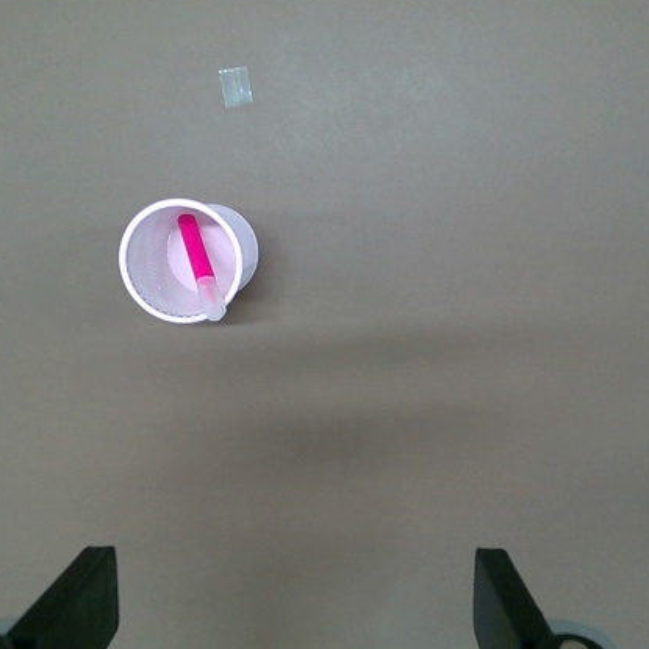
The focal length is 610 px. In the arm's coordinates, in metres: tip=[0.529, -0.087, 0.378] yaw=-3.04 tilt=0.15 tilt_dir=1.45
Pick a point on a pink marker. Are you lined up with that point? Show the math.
Pink marker: pixel (211, 299)
Going straight down, the gripper lands at: (338, 304)
Error right in the image ≈ -0.087 m
Error up in the image ≈ 0.024 m
Image right, in the arm's axes = (cos(yaw), sin(yaw)) = (cos(-3.04), sin(-3.04)) = (-0.995, -0.101)
Image up, in the arm's axes = (-sin(yaw), cos(yaw)) = (0.101, -0.995)
Move = error right × image right + error up × image up = -0.087 × (-0.995, -0.101) + 0.024 × (0.101, -0.995) = (0.089, -0.015) m
Goal = tip + move = (0.529, -0.087) + (0.089, -0.015) = (0.618, -0.102) m
Distance to move = √(0.089² + (-0.015)²) = 0.090 m
Lined up (within 0.02 m)? 0.090 ≥ 0.02, so no
